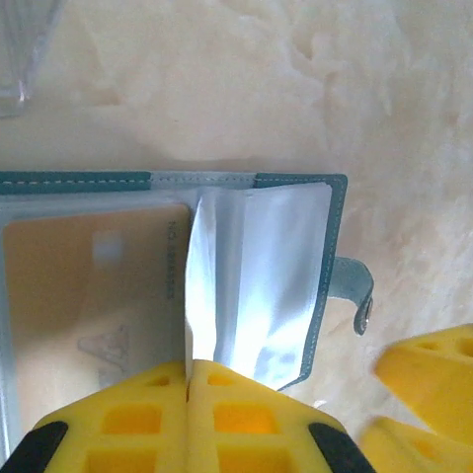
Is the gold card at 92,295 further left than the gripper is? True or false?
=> True
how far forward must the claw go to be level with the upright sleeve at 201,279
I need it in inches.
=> 1.5 inches forward.
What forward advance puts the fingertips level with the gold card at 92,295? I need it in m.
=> 0.022 meters or so.
